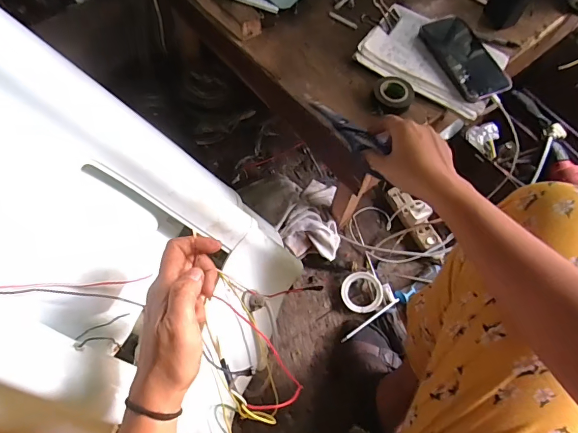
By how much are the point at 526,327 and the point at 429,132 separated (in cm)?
22.3

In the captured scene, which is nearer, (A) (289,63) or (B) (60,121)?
(B) (60,121)

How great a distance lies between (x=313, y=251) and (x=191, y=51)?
530mm

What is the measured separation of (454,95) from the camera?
2.052 feet

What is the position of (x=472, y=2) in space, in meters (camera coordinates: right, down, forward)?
(0.324, -0.378, 0.721)

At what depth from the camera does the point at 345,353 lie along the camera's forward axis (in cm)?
73.5

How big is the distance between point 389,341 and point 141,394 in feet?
1.853

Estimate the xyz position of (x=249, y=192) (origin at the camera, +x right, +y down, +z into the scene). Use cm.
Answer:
(-8.5, -5.2, 85.4)

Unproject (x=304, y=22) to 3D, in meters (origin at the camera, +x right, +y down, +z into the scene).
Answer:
(0.026, -0.329, 0.682)

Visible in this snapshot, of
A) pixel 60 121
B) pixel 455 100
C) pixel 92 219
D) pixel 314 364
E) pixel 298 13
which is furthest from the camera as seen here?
pixel 314 364

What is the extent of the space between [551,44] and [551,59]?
1.79 inches

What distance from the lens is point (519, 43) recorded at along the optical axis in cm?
68.1

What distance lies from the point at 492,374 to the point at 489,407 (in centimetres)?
3.4

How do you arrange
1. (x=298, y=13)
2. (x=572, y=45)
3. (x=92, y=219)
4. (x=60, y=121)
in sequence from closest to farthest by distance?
(x=60, y=121) < (x=92, y=219) < (x=298, y=13) < (x=572, y=45)

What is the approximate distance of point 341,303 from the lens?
0.814 m

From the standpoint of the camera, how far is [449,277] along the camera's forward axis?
494 mm

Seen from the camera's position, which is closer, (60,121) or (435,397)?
(60,121)

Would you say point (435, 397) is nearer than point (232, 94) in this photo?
Yes

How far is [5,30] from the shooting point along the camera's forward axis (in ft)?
1.362

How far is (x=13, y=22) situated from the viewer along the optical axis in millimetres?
445

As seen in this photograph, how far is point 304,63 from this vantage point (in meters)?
0.640

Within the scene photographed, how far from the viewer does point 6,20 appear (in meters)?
0.437

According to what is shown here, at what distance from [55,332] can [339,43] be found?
56.6 centimetres
